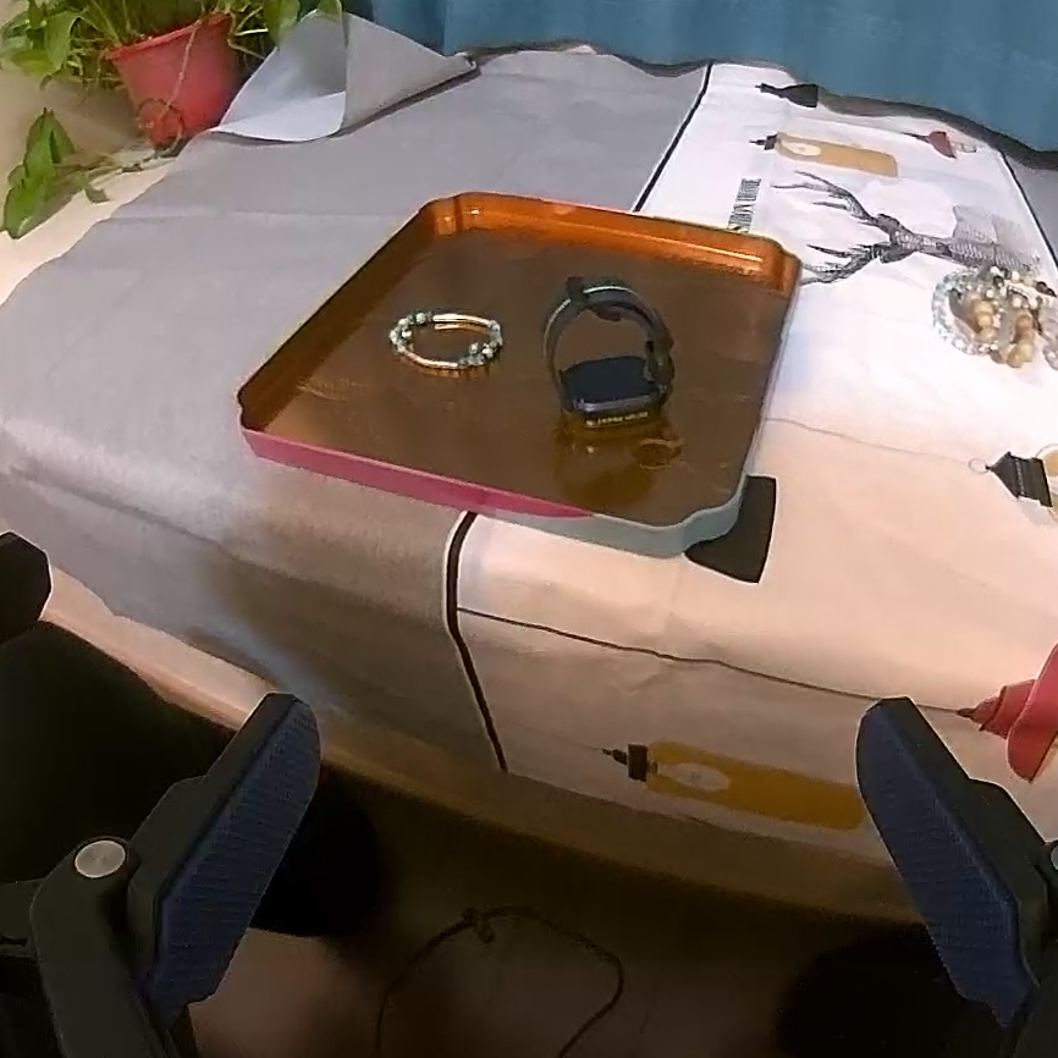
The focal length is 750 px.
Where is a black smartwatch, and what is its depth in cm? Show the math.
Pixel: (626, 387)
Endpoints: (605, 278), (612, 425)
Size in the image = √((612 - 605)² + (425 - 278)²) = 147 px
True size ≈ 6.8 cm
Distance = focal length × true size / size in the image = 750 × 6.8 / 147 = 34.7 cm
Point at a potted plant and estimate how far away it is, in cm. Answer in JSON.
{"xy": [164, 7], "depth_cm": 58.2}
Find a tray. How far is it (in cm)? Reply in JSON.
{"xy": [334, 404], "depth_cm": 37.1}
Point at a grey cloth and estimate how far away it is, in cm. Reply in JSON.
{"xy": [82, 415], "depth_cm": 38.0}
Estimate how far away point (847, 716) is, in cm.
27.6
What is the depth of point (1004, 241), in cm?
49.1
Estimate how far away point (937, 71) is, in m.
0.606
